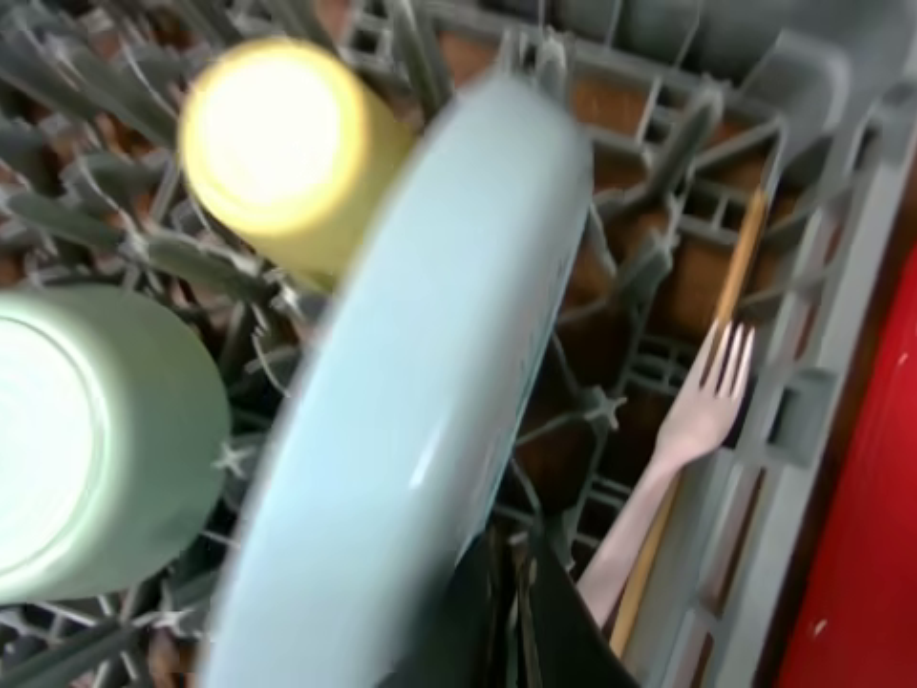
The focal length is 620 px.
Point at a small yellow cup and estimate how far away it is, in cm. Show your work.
Pixel: (297, 144)
Endpoints: (233, 228), (346, 67)
Apparent size = sqrt((346 - 233)^2 + (228 - 67)^2) = 197 px
Actual size: about 5.6 cm
Depth = focal length * actual size / apparent size = 620 * 5.6 / 197 = 17.6 cm
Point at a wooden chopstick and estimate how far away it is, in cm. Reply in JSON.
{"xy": [751, 226], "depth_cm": 26.6}
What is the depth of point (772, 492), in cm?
17.8
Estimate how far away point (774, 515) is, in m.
0.177
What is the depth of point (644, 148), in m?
0.273
